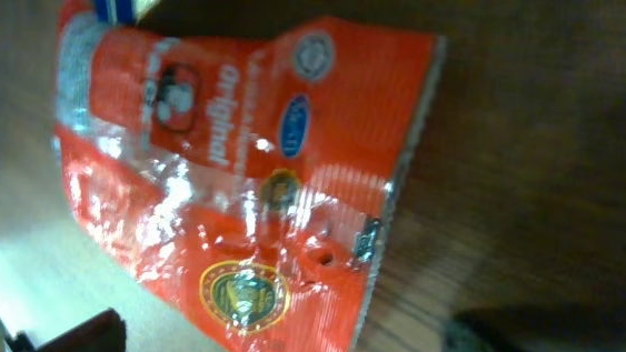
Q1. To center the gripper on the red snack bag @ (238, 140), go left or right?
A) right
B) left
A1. B) left

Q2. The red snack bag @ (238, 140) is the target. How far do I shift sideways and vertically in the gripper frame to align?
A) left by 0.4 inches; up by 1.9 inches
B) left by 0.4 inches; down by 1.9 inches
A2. A) left by 0.4 inches; up by 1.9 inches

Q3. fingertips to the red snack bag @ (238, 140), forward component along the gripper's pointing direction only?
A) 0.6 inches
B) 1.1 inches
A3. A) 0.6 inches

